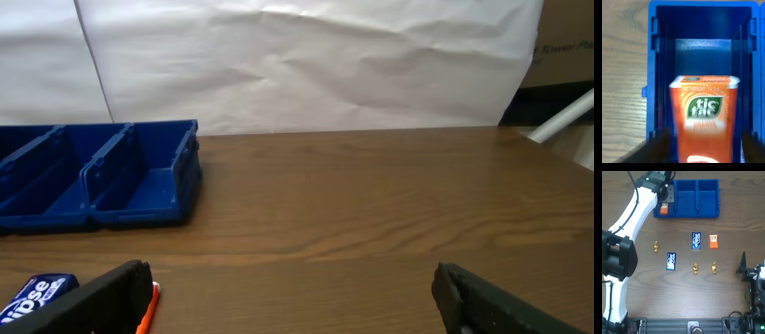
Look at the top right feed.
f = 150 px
Operator: How should the TCP move vertically in its camera image, up or down, to point straight at the orange box at [703, 113]?
A: up B: down
Robot: A
